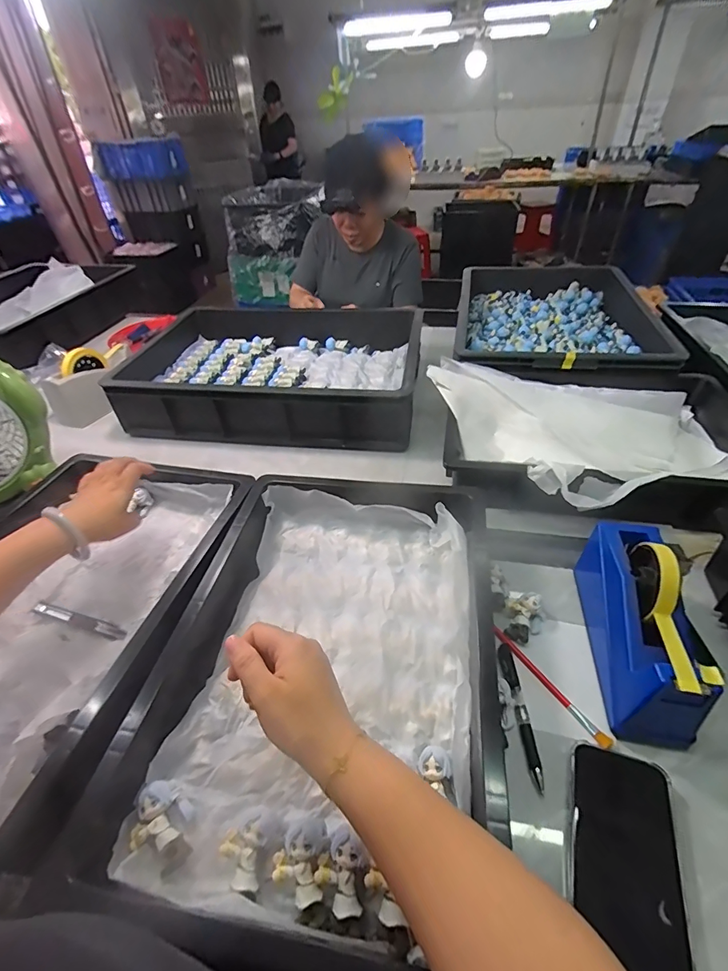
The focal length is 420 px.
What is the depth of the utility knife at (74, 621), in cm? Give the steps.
Opposite edges: (33, 607), (125, 636)
Actual size across the line of sight: about 11.3 cm
Size in pixels = sqrt((125 - 33)^2 + (636 - 607)^2) = 96 px
Distance = focal length * actual size / size in pixels = 420 * 11.3 / 96 = 49.4 cm
